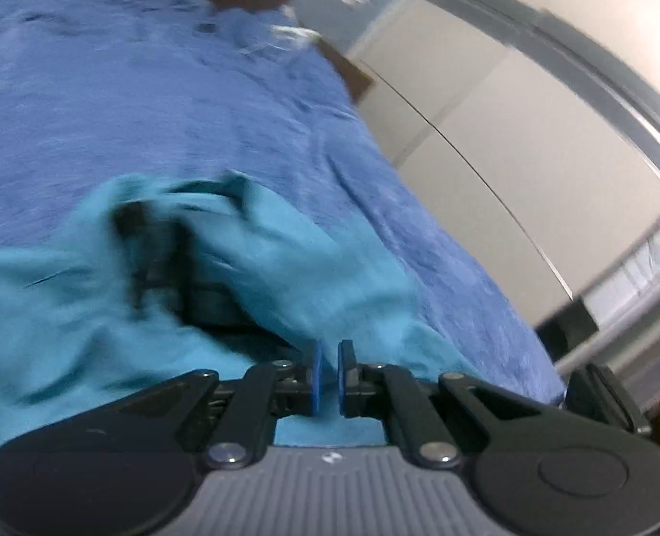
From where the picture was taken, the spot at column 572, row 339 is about 104.1 cm away.
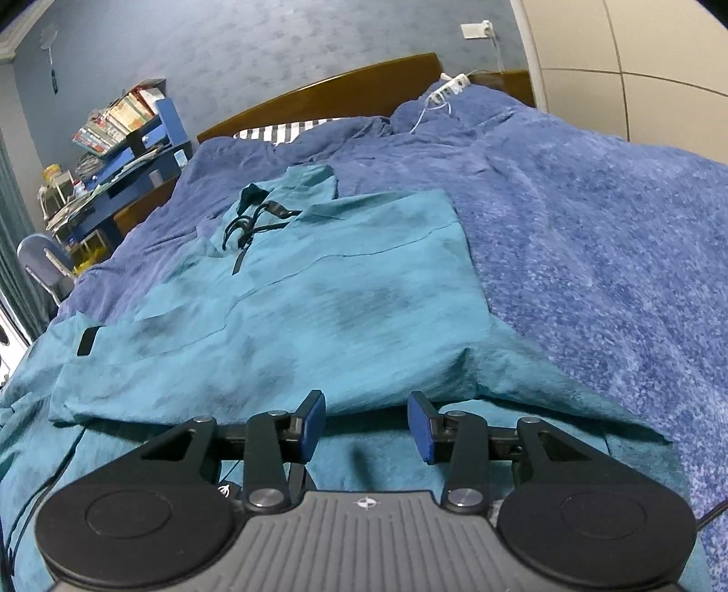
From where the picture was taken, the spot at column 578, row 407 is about 13.7 cm away.
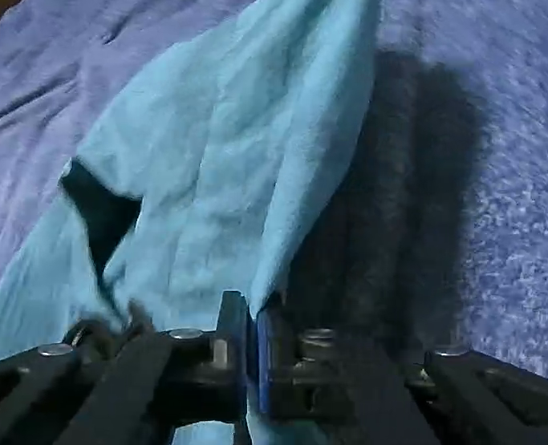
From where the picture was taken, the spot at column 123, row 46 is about 77.9 cm away.
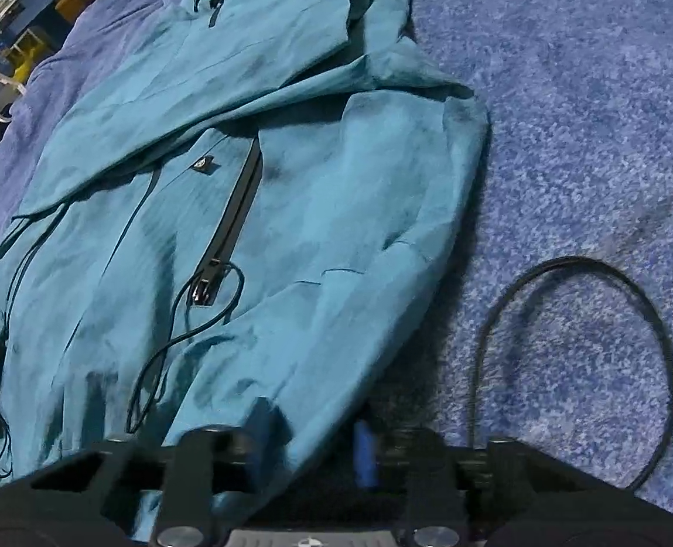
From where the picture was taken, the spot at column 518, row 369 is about 19.2 cm away.
